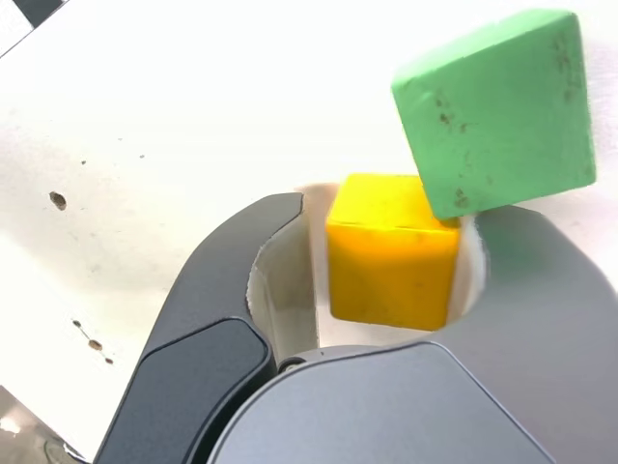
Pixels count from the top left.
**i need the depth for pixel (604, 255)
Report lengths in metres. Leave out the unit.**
0.142

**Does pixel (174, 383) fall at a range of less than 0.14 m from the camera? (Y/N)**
Y.

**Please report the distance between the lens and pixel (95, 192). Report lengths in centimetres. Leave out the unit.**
18.9

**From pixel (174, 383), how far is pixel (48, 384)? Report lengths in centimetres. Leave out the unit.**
33.3

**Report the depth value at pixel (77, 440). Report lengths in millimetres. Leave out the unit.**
363

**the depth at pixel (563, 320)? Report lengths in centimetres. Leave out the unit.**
6.4

